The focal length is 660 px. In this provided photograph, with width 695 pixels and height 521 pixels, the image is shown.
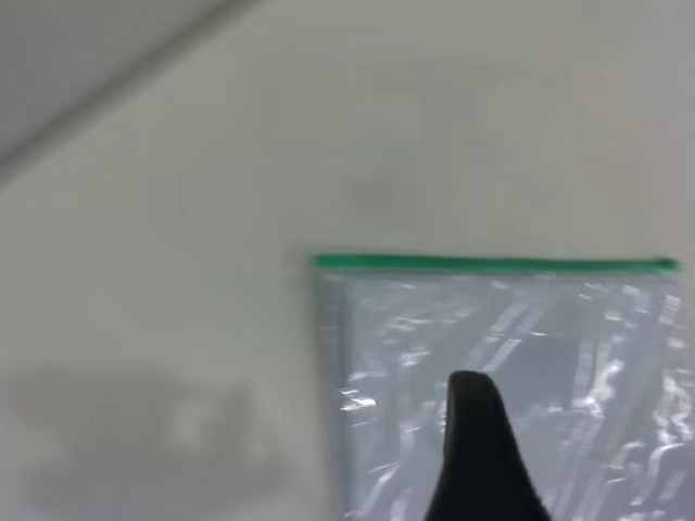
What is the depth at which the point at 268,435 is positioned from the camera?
0.429m

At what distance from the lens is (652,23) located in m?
0.594

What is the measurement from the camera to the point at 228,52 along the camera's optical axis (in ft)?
1.523

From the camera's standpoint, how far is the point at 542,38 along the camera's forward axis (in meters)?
0.550

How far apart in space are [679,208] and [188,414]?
429 mm

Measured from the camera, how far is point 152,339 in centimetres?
41.8

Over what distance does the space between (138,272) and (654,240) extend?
0.405 meters

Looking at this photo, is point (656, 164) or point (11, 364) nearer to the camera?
point (11, 364)

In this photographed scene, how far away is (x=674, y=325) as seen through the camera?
54.8cm

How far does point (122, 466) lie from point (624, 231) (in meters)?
0.412

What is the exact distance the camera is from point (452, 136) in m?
0.503

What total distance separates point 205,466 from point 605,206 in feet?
1.189

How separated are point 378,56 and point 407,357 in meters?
0.224

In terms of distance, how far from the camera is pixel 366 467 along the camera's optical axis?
43.8 centimetres

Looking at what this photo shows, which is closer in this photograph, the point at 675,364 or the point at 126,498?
the point at 126,498

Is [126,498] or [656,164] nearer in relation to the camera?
[126,498]

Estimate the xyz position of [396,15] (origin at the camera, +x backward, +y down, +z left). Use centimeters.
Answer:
(-51.2, -19.4, -3.2)

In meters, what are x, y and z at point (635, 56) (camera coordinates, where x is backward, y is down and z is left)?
(-0.578, -0.183, -0.242)

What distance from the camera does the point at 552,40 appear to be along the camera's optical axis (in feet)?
1.813

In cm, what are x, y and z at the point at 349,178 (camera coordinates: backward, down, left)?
(-47.2, -6.4, 0.4)
